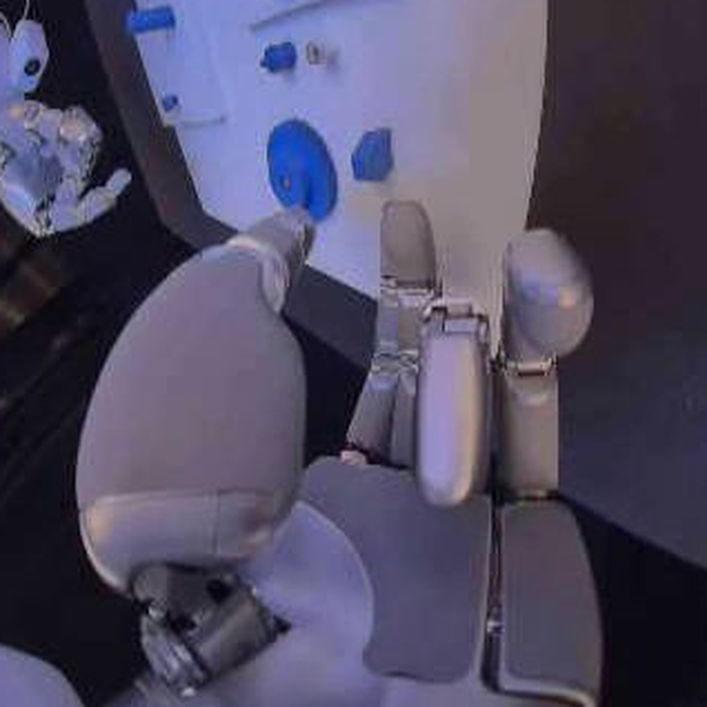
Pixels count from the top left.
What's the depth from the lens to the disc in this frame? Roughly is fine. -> 17 centimeters
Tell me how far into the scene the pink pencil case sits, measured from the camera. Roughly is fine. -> This photo doesn't show any pink pencil case.
